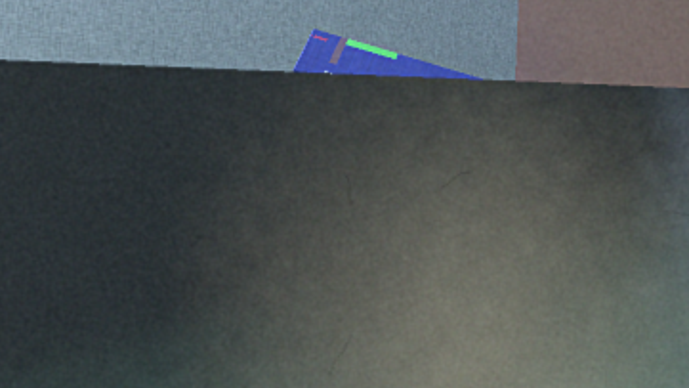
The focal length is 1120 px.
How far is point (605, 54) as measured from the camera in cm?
117.0

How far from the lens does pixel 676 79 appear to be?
1.123 m

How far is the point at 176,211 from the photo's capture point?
0.251 m

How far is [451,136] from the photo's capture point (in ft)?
1.035

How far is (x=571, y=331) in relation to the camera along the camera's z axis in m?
0.367

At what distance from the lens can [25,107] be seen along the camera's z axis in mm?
223

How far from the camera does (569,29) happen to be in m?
1.195

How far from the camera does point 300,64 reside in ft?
3.752

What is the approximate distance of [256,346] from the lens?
271mm
